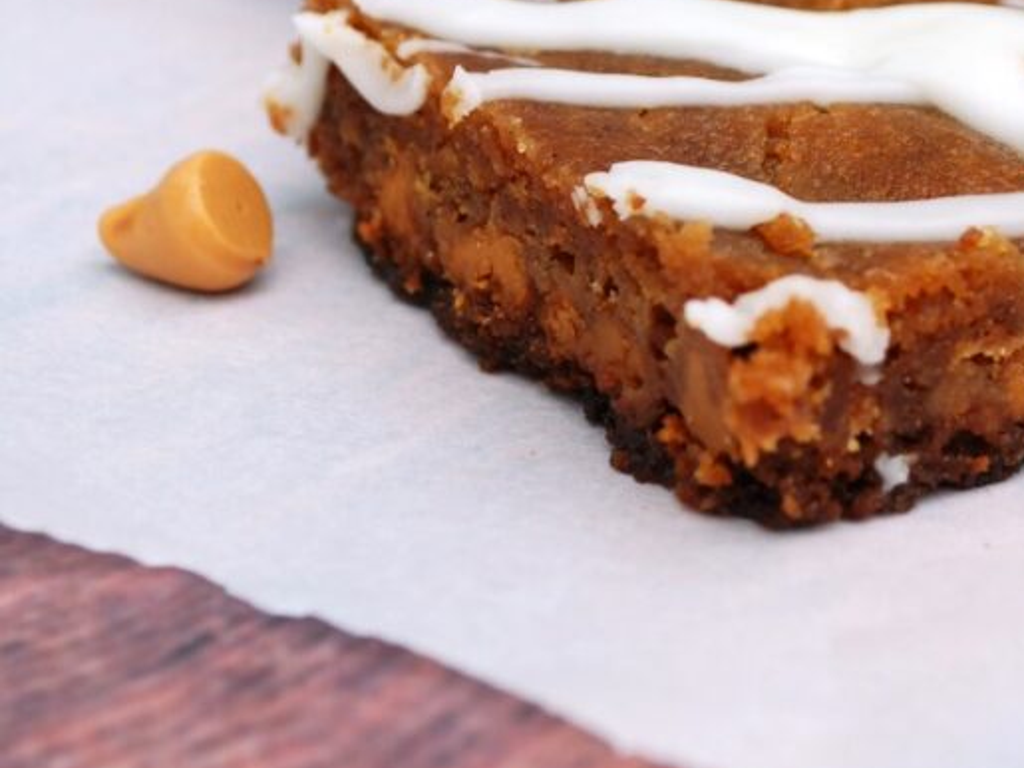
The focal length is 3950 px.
viewer distance to the butterscotch chip near (193, 225): 23.7 cm.
distance between pixel (462, 351) and the butterscotch chip near (193, 225): 1.8 cm.
pixel (452, 281) depth (from camera): 23.5 cm.
pixel (462, 351) distance from lens: 23.4 cm.
pixel (991, 615) observed depth: 20.8 cm.
3D distance between pixel (991, 615) and pixel (452, 281): 4.3 cm.
pixel (211, 699) observed depth: 20.3 cm.
